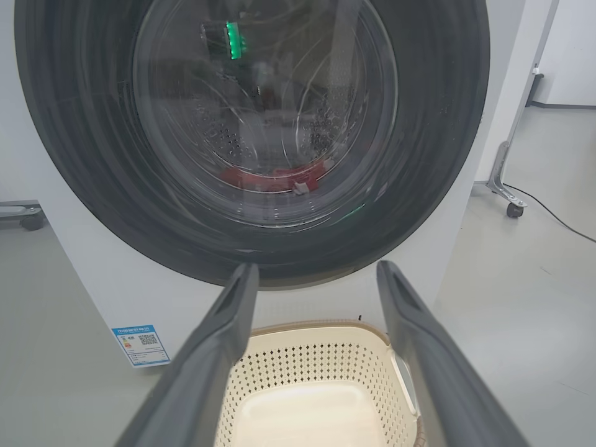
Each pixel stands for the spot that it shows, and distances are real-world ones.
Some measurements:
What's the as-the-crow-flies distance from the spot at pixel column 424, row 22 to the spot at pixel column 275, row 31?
15.5 centimetres

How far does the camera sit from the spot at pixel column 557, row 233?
91.7 centimetres

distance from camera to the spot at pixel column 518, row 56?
85.0 centimetres

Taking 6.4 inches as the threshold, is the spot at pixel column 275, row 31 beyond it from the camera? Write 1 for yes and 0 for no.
1

